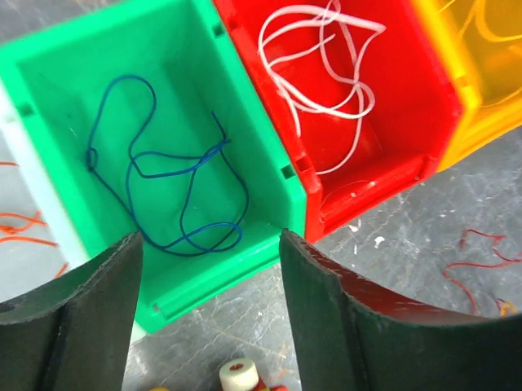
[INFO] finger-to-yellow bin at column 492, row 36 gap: 31 centimetres
